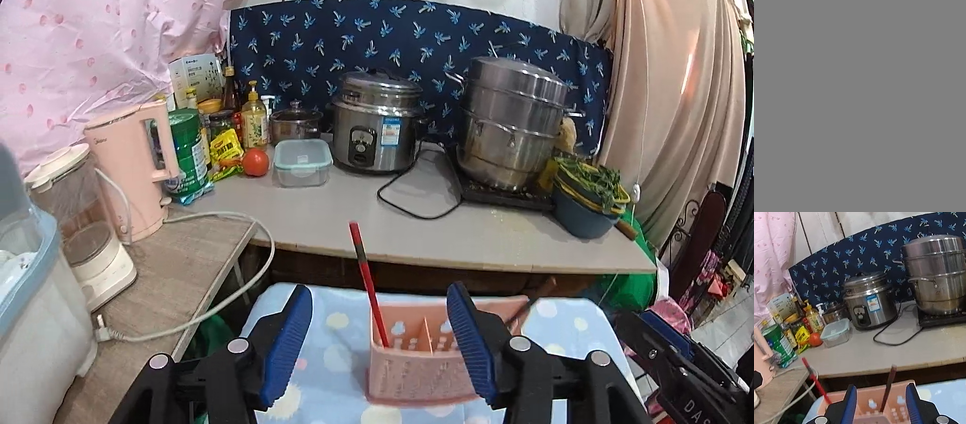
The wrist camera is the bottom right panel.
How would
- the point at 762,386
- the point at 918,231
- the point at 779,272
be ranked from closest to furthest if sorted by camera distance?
the point at 762,386 → the point at 918,231 → the point at 779,272

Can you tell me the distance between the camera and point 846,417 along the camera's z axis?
0.264 feet

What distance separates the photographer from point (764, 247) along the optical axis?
0.89 meters

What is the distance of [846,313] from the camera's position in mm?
1048

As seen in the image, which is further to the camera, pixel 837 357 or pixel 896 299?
pixel 896 299

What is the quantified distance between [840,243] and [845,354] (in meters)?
0.70

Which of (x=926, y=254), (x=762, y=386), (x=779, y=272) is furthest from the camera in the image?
(x=779, y=272)

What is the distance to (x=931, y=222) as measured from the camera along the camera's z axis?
0.78 metres

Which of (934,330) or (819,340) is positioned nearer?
(934,330)

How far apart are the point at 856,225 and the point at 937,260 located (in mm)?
717

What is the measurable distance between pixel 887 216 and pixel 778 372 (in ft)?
3.64

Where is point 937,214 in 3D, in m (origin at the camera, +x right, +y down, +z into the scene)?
(0.408, -0.629, 0.751)

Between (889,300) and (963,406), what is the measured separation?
23.71 inches

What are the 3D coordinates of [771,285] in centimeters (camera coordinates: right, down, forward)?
(-61.0, -24.8, 101.5)

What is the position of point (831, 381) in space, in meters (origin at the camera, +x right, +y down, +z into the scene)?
(-0.122, 0.253, 0.631)

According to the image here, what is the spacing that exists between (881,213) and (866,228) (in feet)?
0.48

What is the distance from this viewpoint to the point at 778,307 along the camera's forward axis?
3.412ft

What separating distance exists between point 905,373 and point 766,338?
65.5cm

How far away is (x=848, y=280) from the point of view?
83.7 cm

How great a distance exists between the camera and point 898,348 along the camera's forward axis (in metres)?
0.59

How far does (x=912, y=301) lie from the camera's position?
1056mm

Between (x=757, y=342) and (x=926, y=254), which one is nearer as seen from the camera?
(x=926, y=254)

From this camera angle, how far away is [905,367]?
0.49 m
